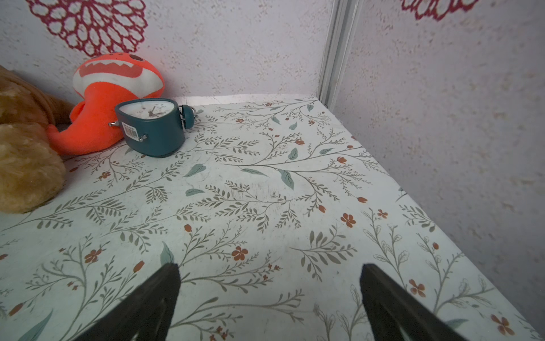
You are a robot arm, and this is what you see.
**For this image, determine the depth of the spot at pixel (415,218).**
233 mm

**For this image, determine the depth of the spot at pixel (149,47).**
379 mm

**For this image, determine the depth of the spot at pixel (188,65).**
414 mm

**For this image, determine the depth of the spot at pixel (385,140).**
352 mm

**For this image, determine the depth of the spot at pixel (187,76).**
426 mm

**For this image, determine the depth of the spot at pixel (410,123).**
303 mm

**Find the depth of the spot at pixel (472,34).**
220 mm

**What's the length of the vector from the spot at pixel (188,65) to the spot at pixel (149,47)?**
75 mm

